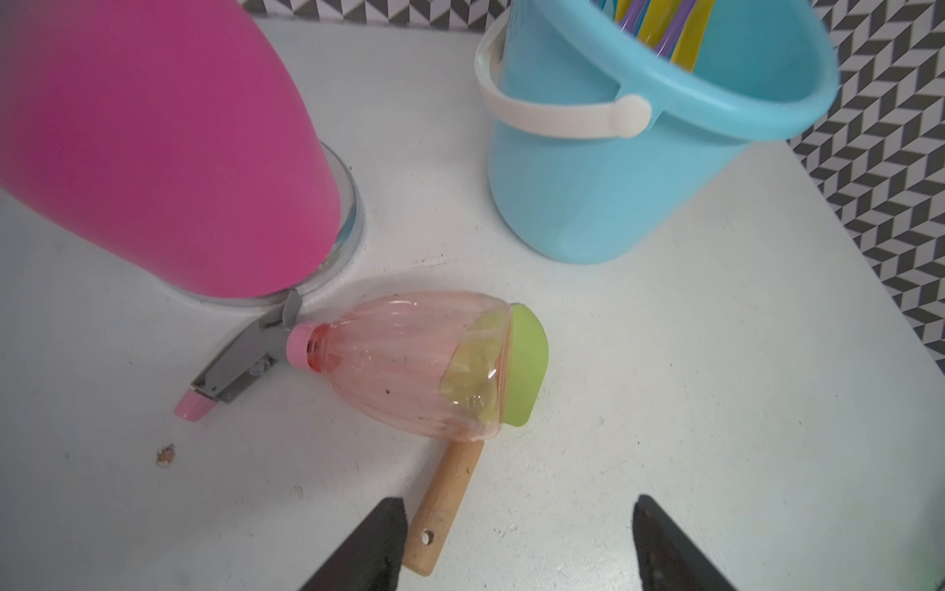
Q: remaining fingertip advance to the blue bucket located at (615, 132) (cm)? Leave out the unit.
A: 12.6
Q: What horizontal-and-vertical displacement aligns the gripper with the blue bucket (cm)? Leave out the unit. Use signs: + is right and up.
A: [6.3, 8.7]
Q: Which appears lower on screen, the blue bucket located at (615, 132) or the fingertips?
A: the fingertips
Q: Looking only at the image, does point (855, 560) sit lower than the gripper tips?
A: yes
